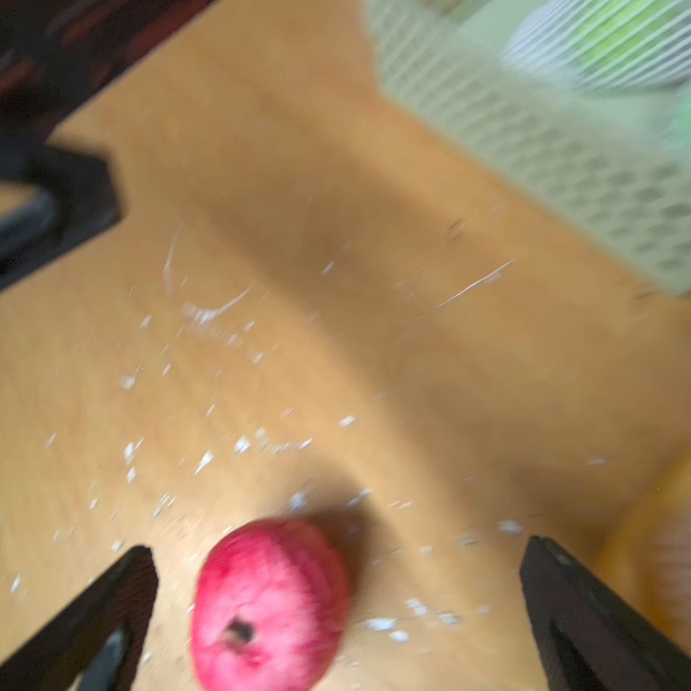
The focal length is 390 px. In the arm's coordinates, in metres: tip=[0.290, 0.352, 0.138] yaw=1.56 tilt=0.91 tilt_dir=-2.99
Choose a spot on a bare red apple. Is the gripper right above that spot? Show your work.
Bare red apple: at (269, 603)
Going straight down, the gripper lands at: (381, 545)
Error right in the picture ≈ -0.041 m
Error up in the picture ≈ -0.019 m
Picture right, in the arm's axes = (cos(yaw), sin(yaw)) = (cos(1.56), sin(1.56)) = (0.011, 1.000)
Picture up, in the arm's axes = (-sin(yaw), cos(yaw)) = (-1.000, 0.011)
Move = error right × picture right + error up × picture up = -0.041 × (0.011, 1.000) + (-0.019) × (-1.000, 0.011) = (0.019, -0.041) m
Target = tip + move = (0.290, 0.352) + (0.019, -0.041) = (0.309, 0.311) m
Length of the move = √(0.019² + (-0.041)²) = 0.045 m
Lined up (within 0.02 m)? 0.045 ≥ 0.02, so no
